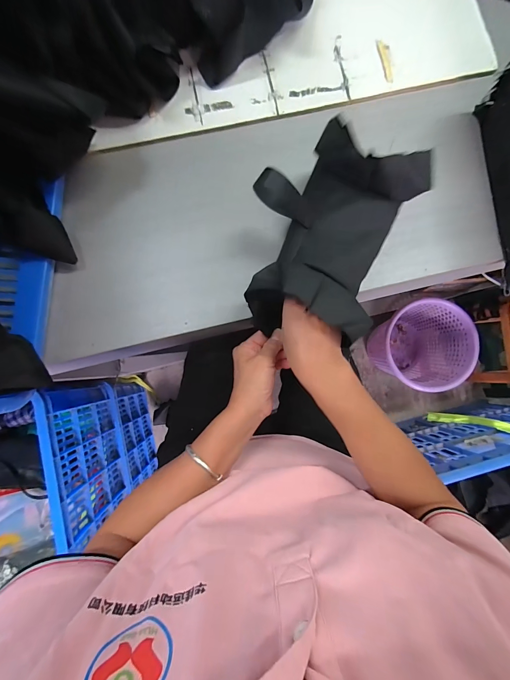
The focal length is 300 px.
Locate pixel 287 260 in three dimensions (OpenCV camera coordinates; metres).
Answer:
(0.038, -0.093, 0.355)

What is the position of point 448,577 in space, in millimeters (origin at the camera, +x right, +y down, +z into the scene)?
(133, 163, 209)

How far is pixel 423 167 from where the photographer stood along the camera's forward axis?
33.3 centimetres

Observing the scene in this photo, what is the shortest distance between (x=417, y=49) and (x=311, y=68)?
0.567ft

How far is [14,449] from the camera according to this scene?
2.327 feet

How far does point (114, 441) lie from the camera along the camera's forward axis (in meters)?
0.805

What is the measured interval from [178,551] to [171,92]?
22.53 inches

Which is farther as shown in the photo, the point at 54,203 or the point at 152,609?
the point at 54,203

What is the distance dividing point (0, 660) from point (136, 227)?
45.0 centimetres

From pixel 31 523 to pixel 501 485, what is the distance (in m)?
1.316

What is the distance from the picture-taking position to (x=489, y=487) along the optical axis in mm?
954

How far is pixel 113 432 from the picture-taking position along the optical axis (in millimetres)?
810

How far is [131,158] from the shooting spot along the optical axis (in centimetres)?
43.1

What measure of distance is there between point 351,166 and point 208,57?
0.277m

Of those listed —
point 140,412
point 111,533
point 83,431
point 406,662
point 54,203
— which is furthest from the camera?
point 140,412

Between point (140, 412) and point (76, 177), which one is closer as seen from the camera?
point (76, 177)

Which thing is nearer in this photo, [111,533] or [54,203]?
[111,533]

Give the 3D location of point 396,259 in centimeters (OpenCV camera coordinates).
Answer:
(21.1, -12.0, 45.1)

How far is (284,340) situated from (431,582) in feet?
0.783

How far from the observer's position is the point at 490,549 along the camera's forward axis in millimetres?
268

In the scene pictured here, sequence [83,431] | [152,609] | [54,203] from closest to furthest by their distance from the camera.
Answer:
[152,609] < [54,203] < [83,431]

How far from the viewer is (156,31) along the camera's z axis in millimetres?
366

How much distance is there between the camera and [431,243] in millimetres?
456
